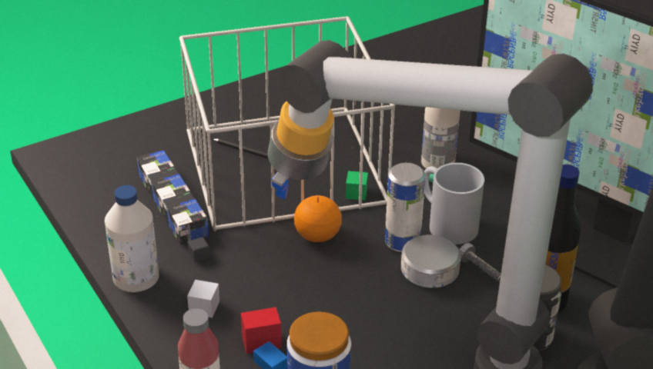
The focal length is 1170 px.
If you measured from the camera, would the block at (204,297) or the jar at (319,343) be closer? Answer in a sentence. In this photo, of the block at (204,297) and the jar at (319,343), the one closer to the camera is the jar.
From this vantage point, how far off is the cube at (355,185)? Answer in a sentence. From the viewpoint of this photo, the cube at (355,185) is 1.82 m away.
How far from the camera would you say the point at (612,0) is? Answer in a sentence. From the viewpoint of this photo, the point at (612,0) is 2.35 m away.
what is distance between the cube at (355,185) and the block at (204,297)
Answer in a sentence. Measured point to point, the cube at (355,185) and the block at (204,297) are 0.34 m apart.
